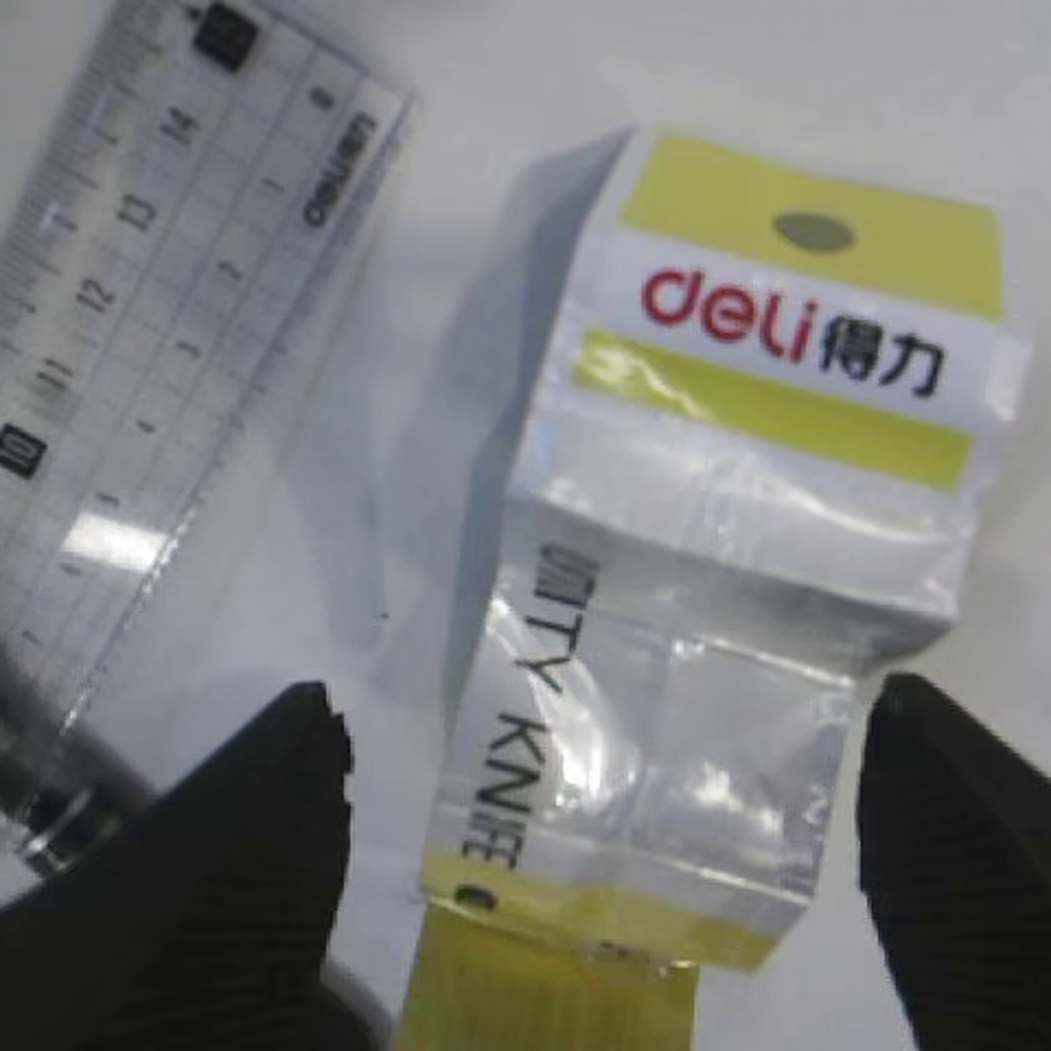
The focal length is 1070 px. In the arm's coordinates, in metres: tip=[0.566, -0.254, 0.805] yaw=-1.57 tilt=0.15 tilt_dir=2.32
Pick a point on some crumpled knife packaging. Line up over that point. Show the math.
Crumpled knife packaging: at (743, 548)
Spot straight below the gripper: (593, 710)
Offset right in the image ~ 0.014 m
Offset up in the image ~ 0.033 m
Image right, in the arm's axes = (cos(yaw), sin(yaw)) = (cos(-1.57), sin(-1.57)) = (0.001, -1.000)
Image up, in the arm's axes = (-sin(yaw), cos(yaw)) = (1.000, 0.001)
Move = offset right * image right + offset up * image up = 0.014 * (0.001, -1.000) + 0.033 * (1.000, 0.001) = (0.033, -0.014) m
Goal = tip + move = (0.566, -0.254) + (0.033, -0.014) = (0.599, -0.268) m
Distance to move = sqrt(0.033**2 + (-0.014)**2) = 0.036 m
Lined up before the move (within 0.02 m)? 0.036 >= 0.02, so no
